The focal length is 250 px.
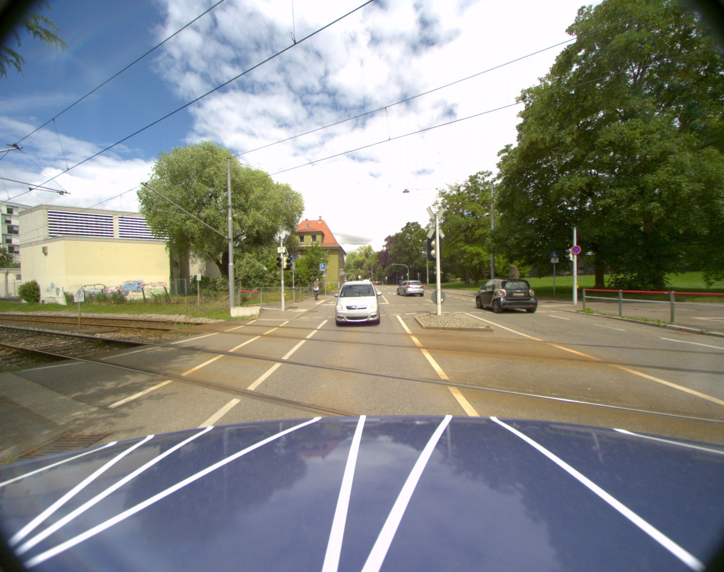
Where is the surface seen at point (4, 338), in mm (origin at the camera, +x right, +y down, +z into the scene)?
(-14991, 2086, 10628)

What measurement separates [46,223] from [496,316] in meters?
45.4

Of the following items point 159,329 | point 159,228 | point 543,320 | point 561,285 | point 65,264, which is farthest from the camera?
point 65,264

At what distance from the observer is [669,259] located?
42.6 feet

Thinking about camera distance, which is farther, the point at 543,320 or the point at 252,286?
the point at 252,286

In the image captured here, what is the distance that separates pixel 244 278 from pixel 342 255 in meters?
18.6

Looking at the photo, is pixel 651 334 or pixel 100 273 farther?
pixel 100 273

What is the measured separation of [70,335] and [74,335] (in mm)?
139

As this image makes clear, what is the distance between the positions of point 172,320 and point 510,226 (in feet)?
73.1

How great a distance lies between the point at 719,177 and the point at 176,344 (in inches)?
804

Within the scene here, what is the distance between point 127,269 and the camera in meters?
28.7

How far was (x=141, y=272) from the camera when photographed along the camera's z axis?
2927cm

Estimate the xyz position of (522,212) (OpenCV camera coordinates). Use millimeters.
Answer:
(11301, -5444, 18065)

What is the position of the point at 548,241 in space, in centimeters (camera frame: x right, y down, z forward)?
(1270, -325, 1745)

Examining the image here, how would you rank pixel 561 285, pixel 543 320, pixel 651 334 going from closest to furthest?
pixel 651 334, pixel 543 320, pixel 561 285

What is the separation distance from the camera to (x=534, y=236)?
16.7 metres

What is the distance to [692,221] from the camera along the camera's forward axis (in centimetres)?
1064

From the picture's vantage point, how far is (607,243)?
15.6 metres

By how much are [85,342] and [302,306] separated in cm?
960

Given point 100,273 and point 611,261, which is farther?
point 100,273

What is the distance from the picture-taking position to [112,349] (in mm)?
7980

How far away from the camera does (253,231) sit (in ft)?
89.3

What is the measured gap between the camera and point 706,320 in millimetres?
7475
